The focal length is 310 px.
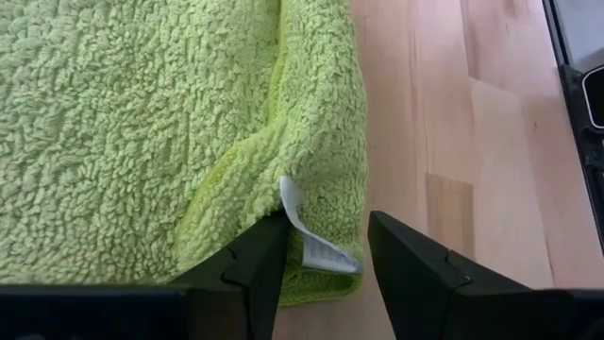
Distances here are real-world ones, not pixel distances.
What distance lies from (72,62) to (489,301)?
13.0 cm

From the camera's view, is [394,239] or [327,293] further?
[327,293]

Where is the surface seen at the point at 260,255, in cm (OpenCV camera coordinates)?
(-1.0, 1.9, 7.2)

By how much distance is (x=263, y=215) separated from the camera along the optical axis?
9.7 centimetres

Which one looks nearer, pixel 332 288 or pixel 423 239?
pixel 423 239

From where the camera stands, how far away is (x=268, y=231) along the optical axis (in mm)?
86

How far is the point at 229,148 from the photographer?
10.4cm

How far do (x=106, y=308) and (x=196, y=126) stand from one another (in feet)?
0.269

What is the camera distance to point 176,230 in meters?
0.101

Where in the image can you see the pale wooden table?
[444, 124]

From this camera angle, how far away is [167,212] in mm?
101

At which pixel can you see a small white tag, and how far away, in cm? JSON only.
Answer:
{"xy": [307, 231], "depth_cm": 9.8}

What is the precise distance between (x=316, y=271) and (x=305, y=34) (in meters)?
0.085

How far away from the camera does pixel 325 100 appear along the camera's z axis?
0.103 m

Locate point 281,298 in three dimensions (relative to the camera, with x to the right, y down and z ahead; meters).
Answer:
(-0.008, 0.044, 0.107)

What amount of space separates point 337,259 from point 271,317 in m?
0.031

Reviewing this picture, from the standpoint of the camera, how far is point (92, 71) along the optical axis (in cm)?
10.1

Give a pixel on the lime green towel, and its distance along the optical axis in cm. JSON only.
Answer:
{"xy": [142, 133], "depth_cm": 10.2}

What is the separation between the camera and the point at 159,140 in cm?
10.3
